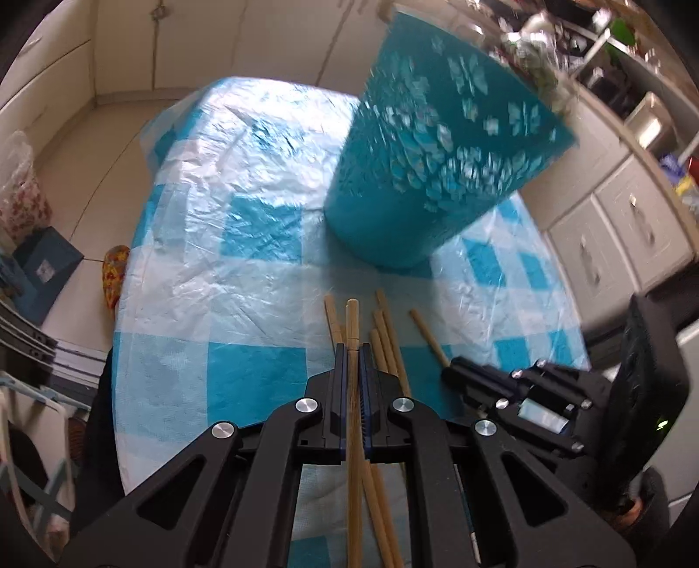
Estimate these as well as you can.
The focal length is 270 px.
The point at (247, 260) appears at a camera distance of 160 mm.
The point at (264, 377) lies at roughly 132 mm from the camera.
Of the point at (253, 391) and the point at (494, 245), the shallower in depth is the point at (253, 391).
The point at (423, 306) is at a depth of 198 mm.
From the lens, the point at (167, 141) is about 290 mm away.
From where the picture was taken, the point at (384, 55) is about 96 mm away.
